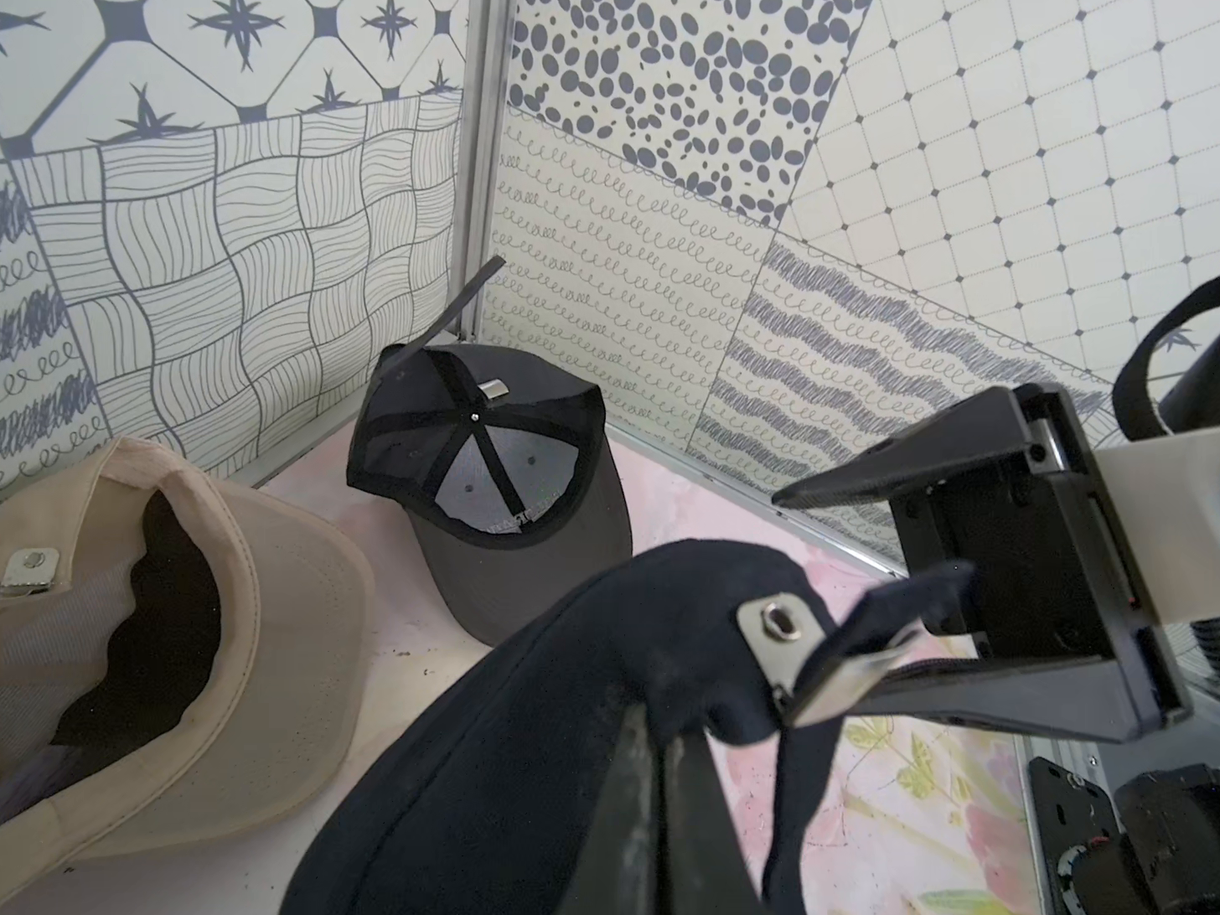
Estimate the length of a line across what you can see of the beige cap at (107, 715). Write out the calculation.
Real size ≈ 18.0 cm
Endpoints: (26, 487), (154, 848)
Size in pixels = √((154 − 26)² + (848 − 487)²) = 383 px
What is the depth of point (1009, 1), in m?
0.431
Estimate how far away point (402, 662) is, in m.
0.419
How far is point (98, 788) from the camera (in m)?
0.275
